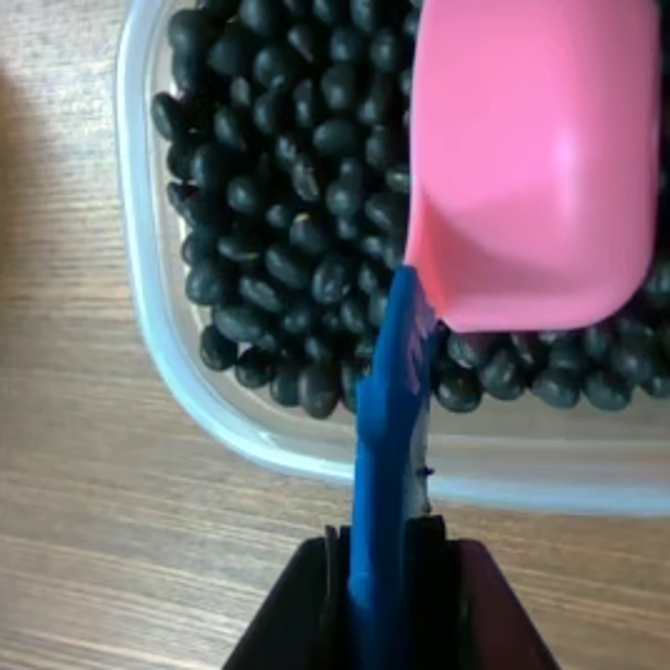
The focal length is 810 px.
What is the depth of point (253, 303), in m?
0.163
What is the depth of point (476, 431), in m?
0.165
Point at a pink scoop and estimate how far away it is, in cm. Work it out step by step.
Position in the image: (536, 88)
Opposite edges: (413, 129), (655, 138)
Size in the image = √((655 − 413)² + (138 − 129)²) = 242 px
Real size ≈ 3.8 cm
Distance from the camera = focal length × real size / size in the image = 810 × 3.8 / 242 = 12.7 cm
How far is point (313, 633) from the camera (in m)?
0.070
